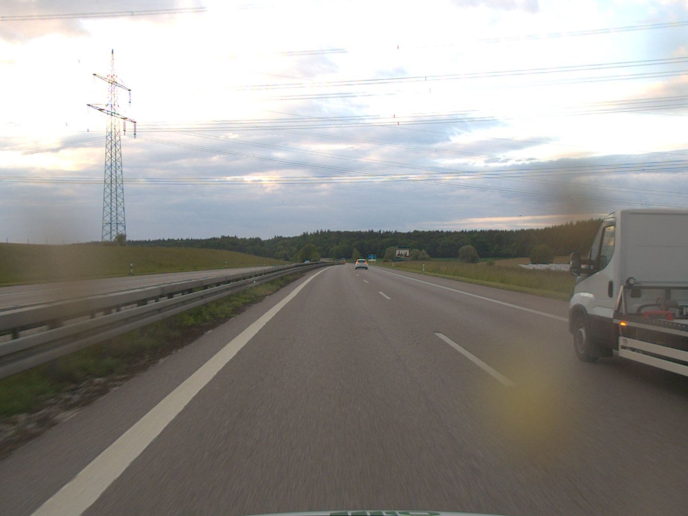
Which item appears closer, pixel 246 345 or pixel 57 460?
pixel 57 460

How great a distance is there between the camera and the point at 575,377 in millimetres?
9027

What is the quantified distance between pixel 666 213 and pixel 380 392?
397cm

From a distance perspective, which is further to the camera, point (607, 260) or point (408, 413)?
point (607, 260)

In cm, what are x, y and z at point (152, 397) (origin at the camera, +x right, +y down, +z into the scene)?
(-205, 143, 743)

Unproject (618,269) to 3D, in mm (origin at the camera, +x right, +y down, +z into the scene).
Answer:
(3688, 151, 9293)

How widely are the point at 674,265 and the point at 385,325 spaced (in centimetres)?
813

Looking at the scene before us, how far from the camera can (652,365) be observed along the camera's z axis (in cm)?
890

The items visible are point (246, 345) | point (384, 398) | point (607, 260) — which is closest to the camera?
point (384, 398)

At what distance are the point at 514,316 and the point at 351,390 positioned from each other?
1144cm

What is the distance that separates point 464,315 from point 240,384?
37.0ft

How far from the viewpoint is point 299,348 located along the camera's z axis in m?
11.5

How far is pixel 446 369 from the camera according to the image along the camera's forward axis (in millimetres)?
9545

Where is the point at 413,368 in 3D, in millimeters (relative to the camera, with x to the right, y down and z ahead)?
(965, 1473, 9684)

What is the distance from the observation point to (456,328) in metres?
15.2

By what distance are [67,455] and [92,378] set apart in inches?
136

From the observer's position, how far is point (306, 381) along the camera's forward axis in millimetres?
8496

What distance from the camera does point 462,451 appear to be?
5.47 m

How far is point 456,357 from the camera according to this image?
1073 cm

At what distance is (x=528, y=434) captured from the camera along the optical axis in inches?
238

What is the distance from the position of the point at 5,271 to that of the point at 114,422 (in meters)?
44.7

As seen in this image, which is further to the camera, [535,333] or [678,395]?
[535,333]

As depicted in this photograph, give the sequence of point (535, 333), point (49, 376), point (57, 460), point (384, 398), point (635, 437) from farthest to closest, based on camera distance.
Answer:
point (535, 333) > point (49, 376) > point (384, 398) > point (635, 437) > point (57, 460)
